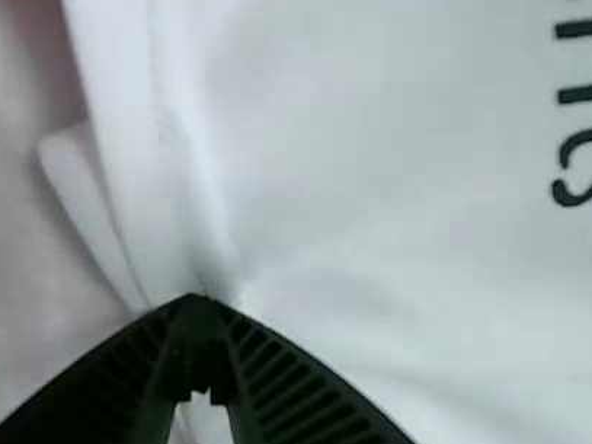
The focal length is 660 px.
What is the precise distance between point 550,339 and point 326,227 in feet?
0.176

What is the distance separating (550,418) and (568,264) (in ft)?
0.115

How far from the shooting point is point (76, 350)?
0.119 metres

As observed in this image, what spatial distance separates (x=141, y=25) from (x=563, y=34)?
0.223ft

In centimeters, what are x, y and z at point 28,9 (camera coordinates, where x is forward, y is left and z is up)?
(9.5, 4.0, 3.1)

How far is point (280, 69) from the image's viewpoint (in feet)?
0.348

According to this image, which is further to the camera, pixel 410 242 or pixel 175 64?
pixel 410 242

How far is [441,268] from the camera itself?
0.414 ft

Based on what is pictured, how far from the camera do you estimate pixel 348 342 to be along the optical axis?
128mm

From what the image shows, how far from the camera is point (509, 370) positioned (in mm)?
137

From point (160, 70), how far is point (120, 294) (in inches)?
1.61

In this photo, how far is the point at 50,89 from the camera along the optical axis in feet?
0.327

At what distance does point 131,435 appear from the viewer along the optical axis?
9.1 cm

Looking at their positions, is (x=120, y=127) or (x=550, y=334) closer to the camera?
(x=120, y=127)

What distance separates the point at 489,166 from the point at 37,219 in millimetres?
79

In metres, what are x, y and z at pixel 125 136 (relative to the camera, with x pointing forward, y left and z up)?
(0.103, 0.027, 0.014)

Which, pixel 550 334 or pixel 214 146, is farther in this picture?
pixel 550 334

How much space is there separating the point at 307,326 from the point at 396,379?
2.2cm

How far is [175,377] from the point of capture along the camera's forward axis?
10.9 centimetres

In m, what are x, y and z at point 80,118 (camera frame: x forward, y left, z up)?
(0.102, 0.034, 0.016)

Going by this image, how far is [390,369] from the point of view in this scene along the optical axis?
132 mm
